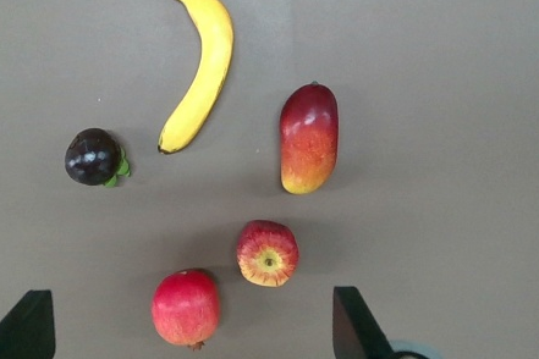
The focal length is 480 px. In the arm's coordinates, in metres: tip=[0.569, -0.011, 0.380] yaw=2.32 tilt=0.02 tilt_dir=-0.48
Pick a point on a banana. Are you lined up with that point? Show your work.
Banana: pixel (201, 71)
Where the gripper would land: (225, 141)
Gap right in the image ≈ -0.024 m
Gap up in the image ≈ 0.081 m
Image right, in the arm's axes = (cos(yaw), sin(yaw)) = (cos(2.32), sin(2.32)) = (-0.681, 0.732)
Image up, in the arm's axes = (-sin(yaw), cos(yaw)) = (-0.732, -0.681)
Move = gap right × image right + gap up × image up = -0.024 × (-0.681, 0.732) + 0.081 × (-0.732, -0.681) = (-0.043, -0.073) m
Target = tip + move = (0.569, -0.011) + (-0.043, -0.073) = (0.526, -0.084) m
Length of the move = √((-0.043)² + (-0.073)²) = 0.085 m
Lined up (within 0.02 m)? 0.085 ≥ 0.02, so no
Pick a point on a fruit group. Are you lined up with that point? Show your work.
Fruit group: pixel (188, 304)
Where the gripper would land: (225, 141)
Gap right in the image ≈ -0.041 m
Gap up in the image ≈ -0.167 m
Image right, in the arm's axes = (cos(yaw), sin(yaw)) = (cos(2.32), sin(2.32)) = (-0.681, 0.732)
Image up, in the arm's axes = (-sin(yaw), cos(yaw)) = (-0.732, -0.681)
Move = gap right × image right + gap up × image up = -0.041 × (-0.681, 0.732) + (-0.167) × (-0.732, -0.681) = (0.150, 0.084) m
Target = tip + move = (0.569, -0.011) + (0.150, 0.084) = (0.719, 0.073) m
Length of the move = √(0.150² + 0.084²) = 0.172 m
Lined up (within 0.02 m)? 0.172 ≥ 0.02, so no
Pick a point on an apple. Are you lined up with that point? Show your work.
Apple: pixel (269, 252)
Where the gripper would land: (225, 141)
Gap right in the image ≈ 0.046 m
Gap up in the image ≈ -0.111 m
Image right, in the arm's axes = (cos(yaw), sin(yaw)) = (cos(2.32), sin(2.32)) = (-0.681, 0.732)
Image up, in the arm's axes = (-sin(yaw), cos(yaw)) = (-0.732, -0.681)
Move = gap right × image right + gap up × image up = 0.046 × (-0.681, 0.732) + (-0.111) × (-0.732, -0.681) = (0.050, 0.109) m
Target = tip + move = (0.569, -0.011) + (0.050, 0.109) = (0.619, 0.098) m
Length of the move = √(0.050² + 0.109²) = 0.120 m
Lined up (within 0.02 m)? 0.120 ≥ 0.02, so no
